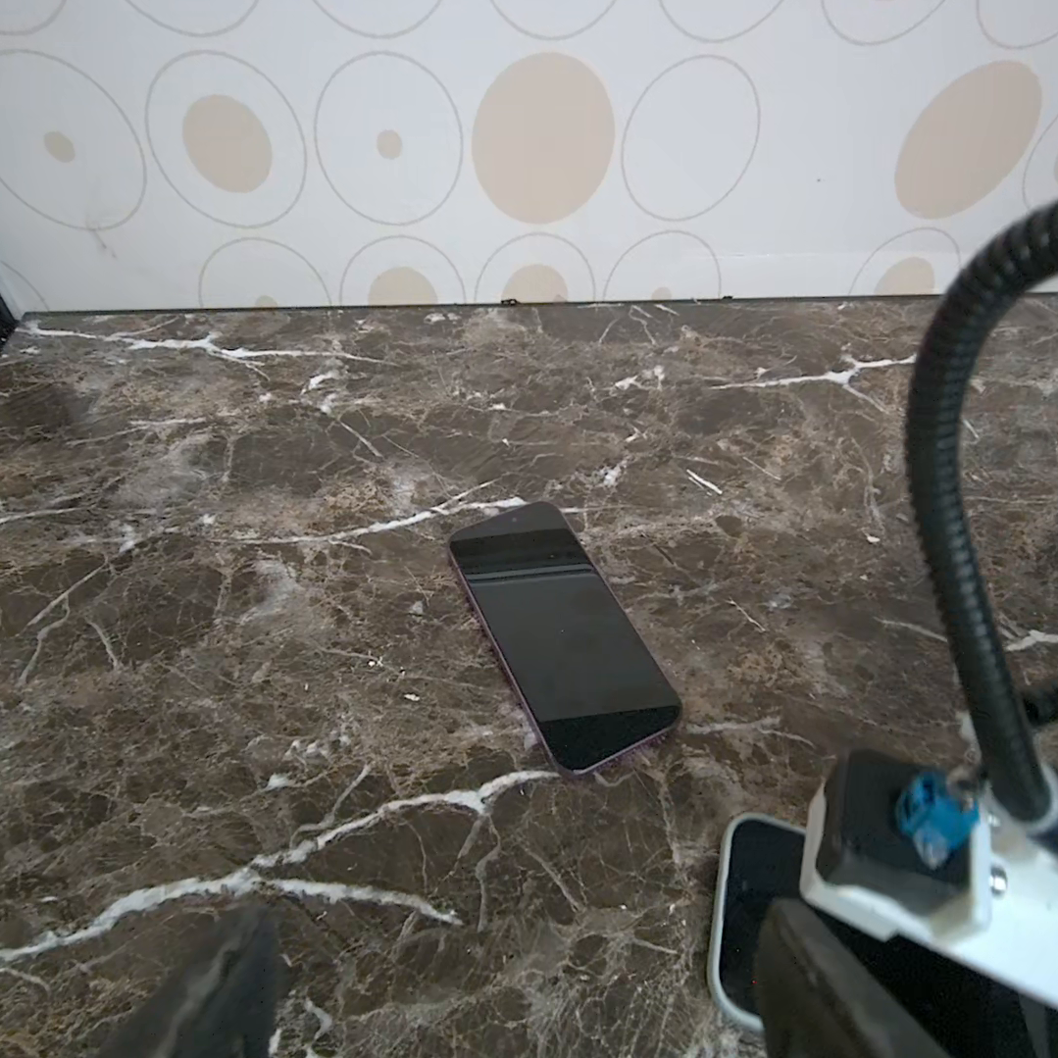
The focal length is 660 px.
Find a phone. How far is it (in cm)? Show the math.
Position in the image: (592, 687)
Endpoints: (504, 512), (626, 752)
Span in pixels = sqrt((626 - 504)^2 + (752 - 512)^2) = 269 px
Real span: about 14.4 cm
Distance from the camera = focal length * real span / span in pixels = 660 * 14.4 / 269 = 35.3 cm
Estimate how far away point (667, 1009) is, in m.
0.253
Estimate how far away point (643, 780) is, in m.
0.306
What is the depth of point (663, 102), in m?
0.473
